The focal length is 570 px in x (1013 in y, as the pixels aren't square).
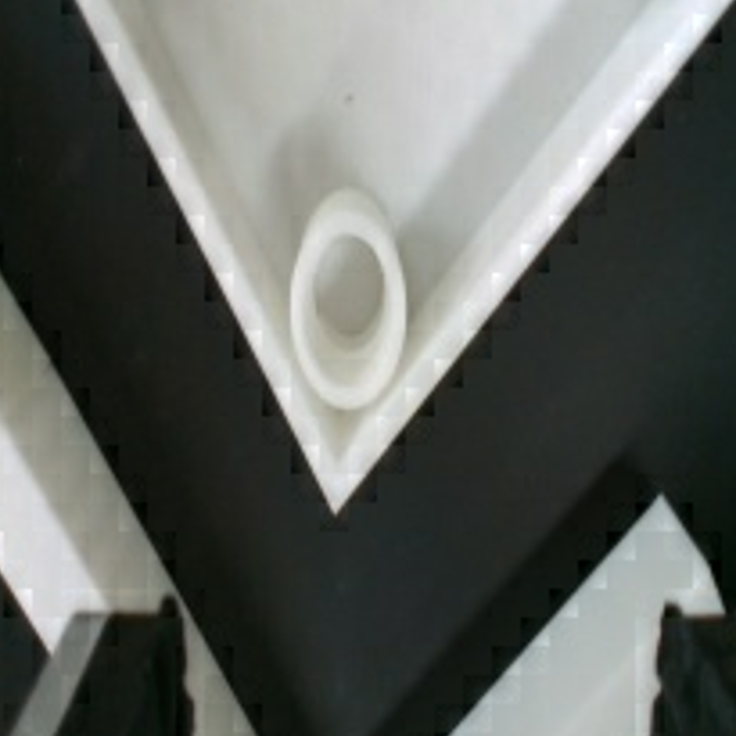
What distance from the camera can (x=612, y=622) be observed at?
0.18 m

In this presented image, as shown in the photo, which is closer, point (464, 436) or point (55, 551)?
point (55, 551)

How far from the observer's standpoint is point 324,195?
0.18 metres

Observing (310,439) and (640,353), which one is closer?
(310,439)

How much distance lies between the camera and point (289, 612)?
206 mm

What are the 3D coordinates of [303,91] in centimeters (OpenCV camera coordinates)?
(-2.0, -4.7, 17.3)

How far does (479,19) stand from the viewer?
0.17 meters

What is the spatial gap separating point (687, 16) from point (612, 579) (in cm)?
10.3

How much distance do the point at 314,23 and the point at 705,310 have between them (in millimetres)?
140

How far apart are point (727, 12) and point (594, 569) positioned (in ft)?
0.37

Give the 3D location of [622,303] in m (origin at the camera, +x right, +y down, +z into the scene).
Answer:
(0.085, -0.012, 0.188)

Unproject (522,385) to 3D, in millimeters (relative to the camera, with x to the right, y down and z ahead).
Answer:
(53, 3, 192)

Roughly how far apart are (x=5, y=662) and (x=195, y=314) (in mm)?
104

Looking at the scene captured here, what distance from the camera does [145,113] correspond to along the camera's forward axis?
147mm

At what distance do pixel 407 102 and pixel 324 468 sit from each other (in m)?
0.07

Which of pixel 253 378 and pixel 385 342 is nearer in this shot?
pixel 385 342

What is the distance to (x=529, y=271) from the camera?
0.18 metres

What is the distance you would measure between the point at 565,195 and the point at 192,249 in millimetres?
114

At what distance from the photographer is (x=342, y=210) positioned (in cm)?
15.6

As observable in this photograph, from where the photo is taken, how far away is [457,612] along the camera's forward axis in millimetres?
207

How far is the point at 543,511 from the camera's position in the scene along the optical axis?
0.20 m
